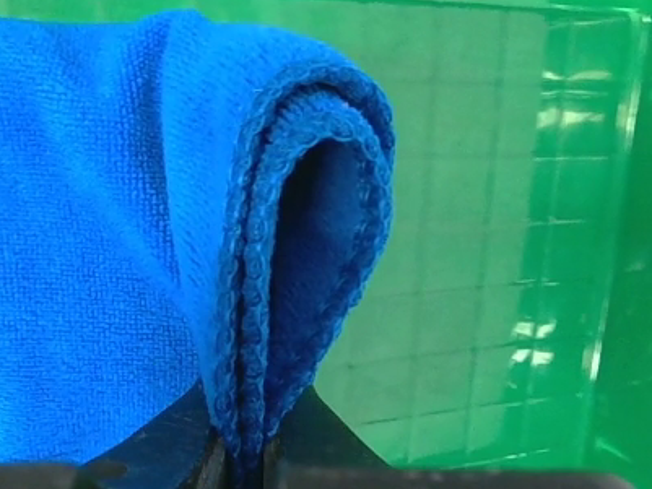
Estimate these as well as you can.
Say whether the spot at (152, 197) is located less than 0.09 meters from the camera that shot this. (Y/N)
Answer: N
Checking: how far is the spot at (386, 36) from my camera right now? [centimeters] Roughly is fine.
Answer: 22
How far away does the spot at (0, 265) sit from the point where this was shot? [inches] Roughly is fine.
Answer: 6
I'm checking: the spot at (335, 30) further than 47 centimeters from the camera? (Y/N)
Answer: N
